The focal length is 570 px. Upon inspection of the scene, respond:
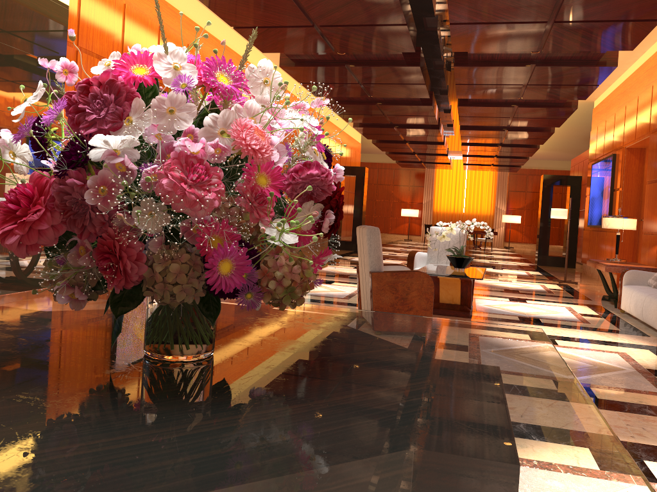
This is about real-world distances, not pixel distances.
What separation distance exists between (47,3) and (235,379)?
578 centimetres

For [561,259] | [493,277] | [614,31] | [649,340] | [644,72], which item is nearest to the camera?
[649,340]

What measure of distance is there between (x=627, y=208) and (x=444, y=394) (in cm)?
1101

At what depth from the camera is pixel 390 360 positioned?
1.22 meters

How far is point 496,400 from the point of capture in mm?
993

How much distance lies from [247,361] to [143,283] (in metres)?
0.28

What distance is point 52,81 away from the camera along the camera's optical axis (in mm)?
5713

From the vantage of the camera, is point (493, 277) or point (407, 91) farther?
point (493, 277)

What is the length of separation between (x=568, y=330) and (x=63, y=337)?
18.6 feet

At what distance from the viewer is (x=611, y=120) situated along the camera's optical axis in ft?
38.3

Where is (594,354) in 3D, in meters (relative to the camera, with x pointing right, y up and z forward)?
(2.26, -1.12, 4.83)

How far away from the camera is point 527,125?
494 inches

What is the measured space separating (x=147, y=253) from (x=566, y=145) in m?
22.6

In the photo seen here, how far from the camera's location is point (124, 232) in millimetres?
946

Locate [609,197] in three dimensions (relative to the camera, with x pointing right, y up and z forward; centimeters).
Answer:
(555, 51, 1124)

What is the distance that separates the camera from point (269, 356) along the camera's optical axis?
1.19 meters

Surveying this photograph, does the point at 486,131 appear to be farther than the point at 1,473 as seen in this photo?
Yes

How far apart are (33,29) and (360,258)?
12.5ft

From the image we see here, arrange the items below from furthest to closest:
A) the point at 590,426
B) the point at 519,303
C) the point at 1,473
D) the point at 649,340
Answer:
the point at 519,303, the point at 649,340, the point at 590,426, the point at 1,473

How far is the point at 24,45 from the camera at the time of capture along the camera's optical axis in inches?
210

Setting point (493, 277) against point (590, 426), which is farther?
point (493, 277)

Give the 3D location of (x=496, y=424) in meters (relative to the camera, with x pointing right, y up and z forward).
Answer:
(0.26, -0.31, 0.88)

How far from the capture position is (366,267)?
5.10 metres
